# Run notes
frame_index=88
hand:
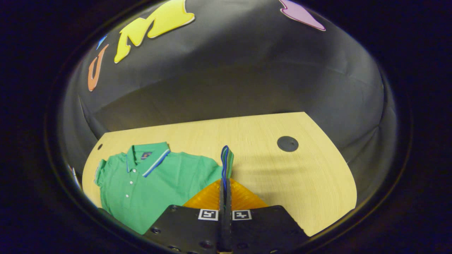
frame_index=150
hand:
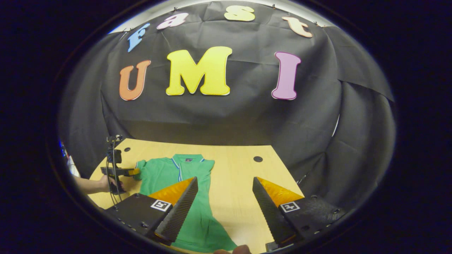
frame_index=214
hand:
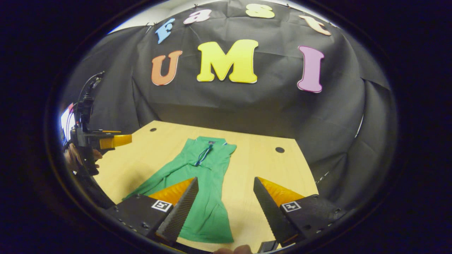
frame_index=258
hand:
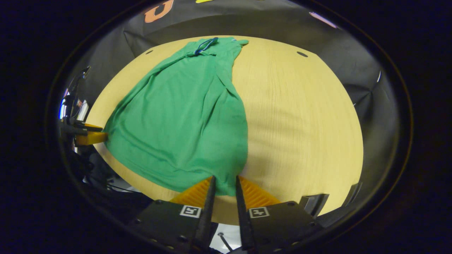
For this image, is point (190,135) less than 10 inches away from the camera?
yes

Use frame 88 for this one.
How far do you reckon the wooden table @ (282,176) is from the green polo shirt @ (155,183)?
10.3 inches

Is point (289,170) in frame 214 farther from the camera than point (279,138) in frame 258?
yes

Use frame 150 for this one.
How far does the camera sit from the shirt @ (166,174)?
15.9 inches

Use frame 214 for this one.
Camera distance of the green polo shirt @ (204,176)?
14.9 inches

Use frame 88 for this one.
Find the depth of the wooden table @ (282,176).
6.5 inches

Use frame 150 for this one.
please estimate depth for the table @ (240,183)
16.7 inches

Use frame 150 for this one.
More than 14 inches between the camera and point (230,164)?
yes

